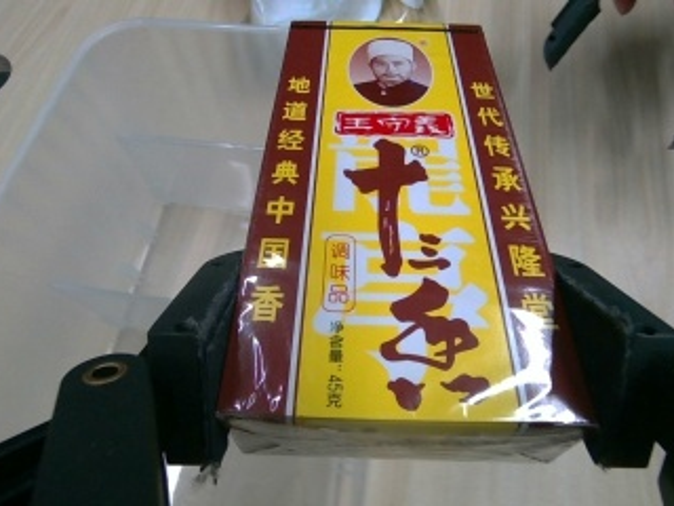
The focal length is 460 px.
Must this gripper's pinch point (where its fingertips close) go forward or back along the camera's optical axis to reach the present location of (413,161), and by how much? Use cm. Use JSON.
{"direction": "back", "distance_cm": 2.1}

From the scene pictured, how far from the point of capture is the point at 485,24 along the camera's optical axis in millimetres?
333

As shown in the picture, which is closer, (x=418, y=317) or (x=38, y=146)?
(x=418, y=317)

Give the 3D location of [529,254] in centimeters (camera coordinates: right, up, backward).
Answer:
(3.5, 0.0, -8.1)

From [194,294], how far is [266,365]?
0.017 metres

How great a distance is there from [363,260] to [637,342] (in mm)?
43

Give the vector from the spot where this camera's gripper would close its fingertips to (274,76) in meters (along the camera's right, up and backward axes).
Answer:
(-0.043, 0.092, -0.110)

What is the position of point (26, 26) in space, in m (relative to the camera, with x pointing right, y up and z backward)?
(-0.236, 0.172, -0.349)

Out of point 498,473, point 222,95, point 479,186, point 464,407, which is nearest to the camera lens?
point 464,407

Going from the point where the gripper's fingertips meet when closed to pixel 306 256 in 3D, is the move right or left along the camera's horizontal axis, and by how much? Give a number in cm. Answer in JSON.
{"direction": "left", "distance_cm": 1.9}

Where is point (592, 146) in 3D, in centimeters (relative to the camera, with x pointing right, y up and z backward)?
(16.0, 6.7, -28.0)

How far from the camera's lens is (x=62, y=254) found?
201 mm

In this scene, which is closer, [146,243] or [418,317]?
[418,317]

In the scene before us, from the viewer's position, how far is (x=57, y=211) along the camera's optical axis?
0.195 m

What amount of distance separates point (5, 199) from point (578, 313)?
19.0 cm

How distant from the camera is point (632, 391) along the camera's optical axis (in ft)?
0.208

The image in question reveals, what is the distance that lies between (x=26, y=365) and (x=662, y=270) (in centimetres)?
31.4

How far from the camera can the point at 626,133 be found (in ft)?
0.930

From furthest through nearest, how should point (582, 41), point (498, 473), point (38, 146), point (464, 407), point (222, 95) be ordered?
point (582, 41), point (222, 95), point (498, 473), point (38, 146), point (464, 407)

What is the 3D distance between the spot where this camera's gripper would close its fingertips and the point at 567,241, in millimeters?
182

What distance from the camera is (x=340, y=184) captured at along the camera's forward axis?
89mm

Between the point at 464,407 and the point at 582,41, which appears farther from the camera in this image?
the point at 582,41

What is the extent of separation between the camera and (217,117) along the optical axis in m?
0.250

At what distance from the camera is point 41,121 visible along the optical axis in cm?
18.3

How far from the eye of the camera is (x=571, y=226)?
256 mm

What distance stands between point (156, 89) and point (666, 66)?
33.2cm

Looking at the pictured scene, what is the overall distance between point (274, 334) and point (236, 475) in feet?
0.535
